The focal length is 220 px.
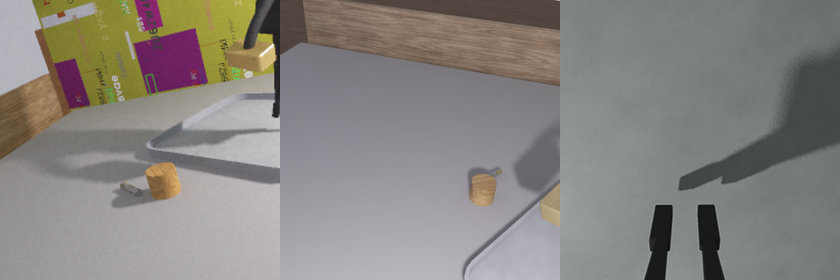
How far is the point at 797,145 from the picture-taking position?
138 millimetres

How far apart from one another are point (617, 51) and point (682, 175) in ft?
0.234

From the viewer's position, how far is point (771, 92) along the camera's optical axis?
12.5cm

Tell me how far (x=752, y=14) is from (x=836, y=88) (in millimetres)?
68

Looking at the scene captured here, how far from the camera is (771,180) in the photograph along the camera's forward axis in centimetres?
13.9

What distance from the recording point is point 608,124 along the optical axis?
0.357 ft

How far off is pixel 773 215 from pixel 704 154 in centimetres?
6.4

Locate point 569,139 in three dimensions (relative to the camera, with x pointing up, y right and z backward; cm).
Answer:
(0.0, -6.3, -10.6)

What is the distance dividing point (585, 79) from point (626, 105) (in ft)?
0.070

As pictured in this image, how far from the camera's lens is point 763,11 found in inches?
4.48

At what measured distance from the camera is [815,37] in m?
0.124

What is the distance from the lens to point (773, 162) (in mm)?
136

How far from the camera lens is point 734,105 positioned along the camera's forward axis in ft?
0.400

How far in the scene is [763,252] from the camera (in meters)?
0.151

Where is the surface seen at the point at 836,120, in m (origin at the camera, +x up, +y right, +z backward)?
(0.012, 0.085, -0.140)

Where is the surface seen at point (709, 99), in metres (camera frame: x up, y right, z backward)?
(0.022, 0.005, -0.118)
